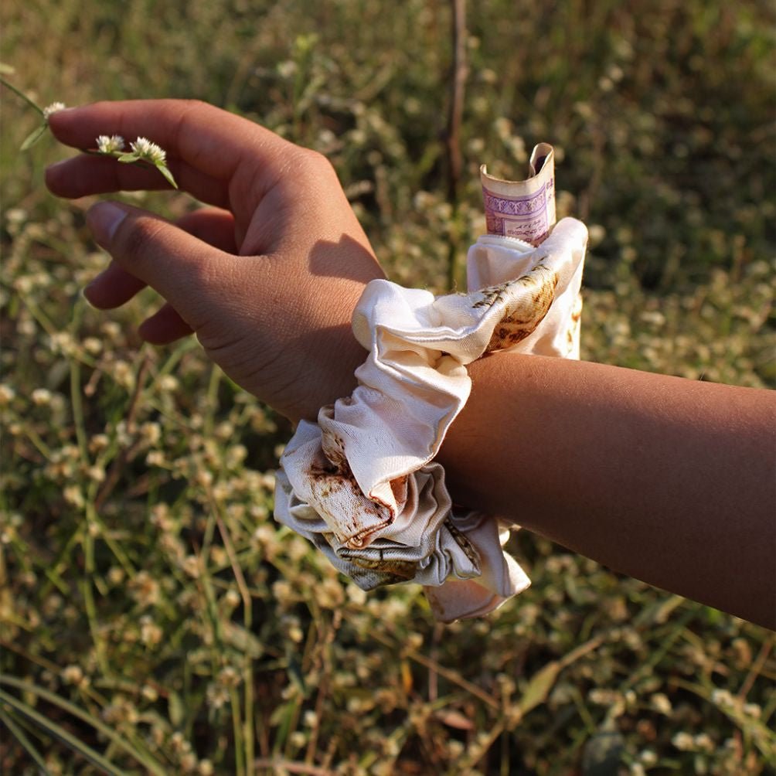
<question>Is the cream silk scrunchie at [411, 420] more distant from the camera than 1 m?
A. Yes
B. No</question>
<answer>B</answer>
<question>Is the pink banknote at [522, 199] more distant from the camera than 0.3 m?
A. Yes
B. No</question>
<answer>A</answer>
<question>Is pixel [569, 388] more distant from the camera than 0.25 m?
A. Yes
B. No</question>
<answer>A</answer>
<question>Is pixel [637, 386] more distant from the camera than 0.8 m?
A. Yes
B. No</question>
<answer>B</answer>
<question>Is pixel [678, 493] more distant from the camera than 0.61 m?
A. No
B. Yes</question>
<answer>A</answer>
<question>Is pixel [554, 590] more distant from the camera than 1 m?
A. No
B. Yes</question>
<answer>A</answer>
